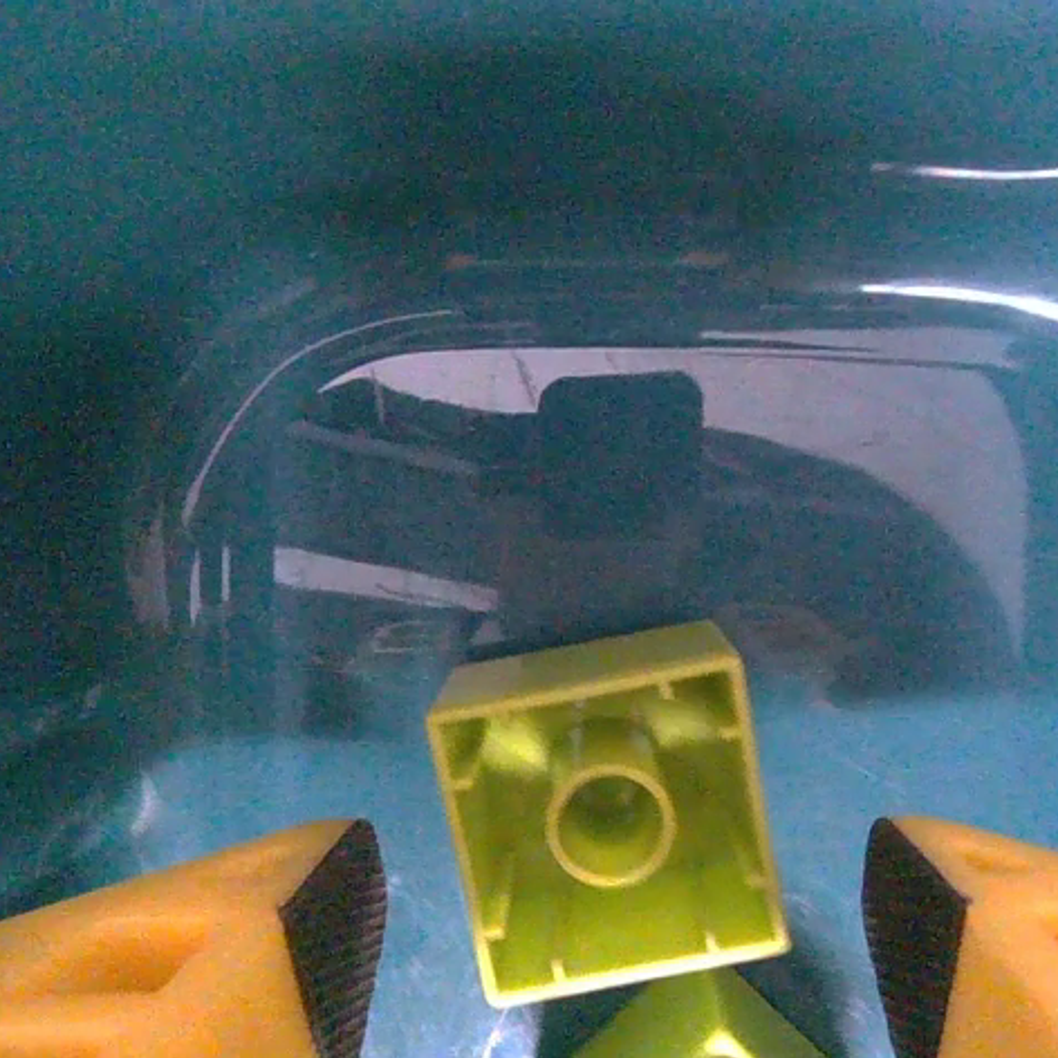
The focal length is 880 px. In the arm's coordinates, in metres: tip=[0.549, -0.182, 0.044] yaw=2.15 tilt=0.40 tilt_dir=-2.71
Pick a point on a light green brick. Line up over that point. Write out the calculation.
Light green brick: pixel (610, 810)
Where the gripper would land: (622, 858)
Error right in the picture ≈ -0.001 m
Error up in the picture ≈ 0.004 m
Picture right, in the arm's axes = (cos(yaw), sin(yaw)) = (cos(2.15), sin(2.15)) = (-0.547, 0.837)
Picture up, in the arm's axes = (-sin(yaw), cos(yaw)) = (-0.837, -0.547)
Move = error right · picture right + error up · picture up = -0.001 · (-0.547, 0.837) + 0.004 · (-0.837, -0.547) = (-0.003, -0.003) m
New position = tip + move = (0.549, -0.182) + (-0.003, -0.003) = (0.546, -0.185) m
Length of the move = √((-0.003)² + (-0.003)²) = 0.004 m
Lined up already (within 0.02 m)? 0.004 < 0.02, so yes
